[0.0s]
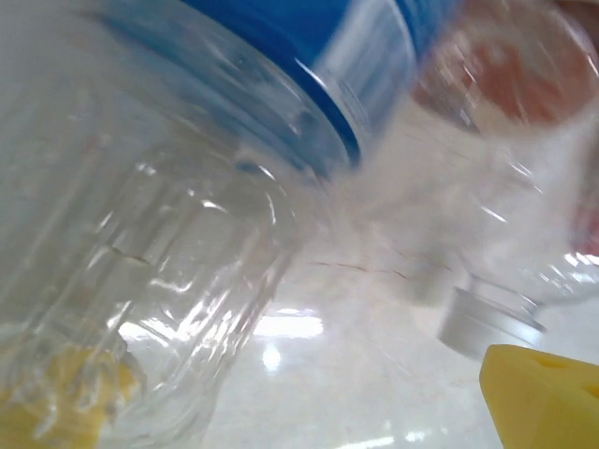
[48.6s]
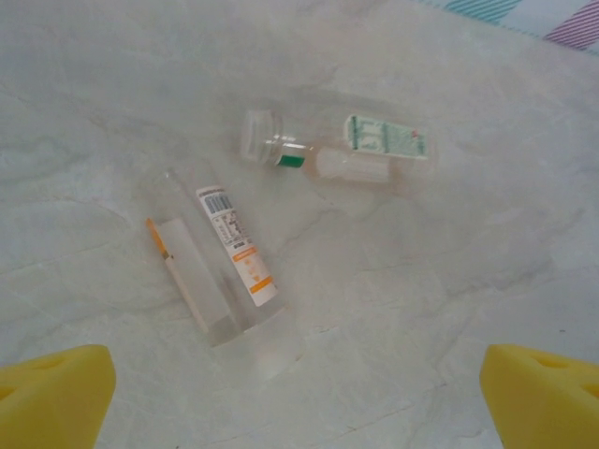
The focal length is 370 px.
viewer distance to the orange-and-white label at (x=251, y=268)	23.6 cm
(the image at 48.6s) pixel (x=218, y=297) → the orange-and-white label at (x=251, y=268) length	5.3 cm
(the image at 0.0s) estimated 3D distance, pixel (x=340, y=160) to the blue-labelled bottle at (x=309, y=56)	3.5 cm
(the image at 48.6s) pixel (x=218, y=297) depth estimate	27.3 cm
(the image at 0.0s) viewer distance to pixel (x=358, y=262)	14.2 cm
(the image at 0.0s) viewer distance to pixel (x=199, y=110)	10.6 cm
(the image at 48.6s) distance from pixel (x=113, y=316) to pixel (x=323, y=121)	24.1 cm
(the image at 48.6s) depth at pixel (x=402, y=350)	32.0 cm
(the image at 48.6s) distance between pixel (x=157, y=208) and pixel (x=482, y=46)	43.5 cm
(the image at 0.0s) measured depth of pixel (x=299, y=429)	14.6 cm
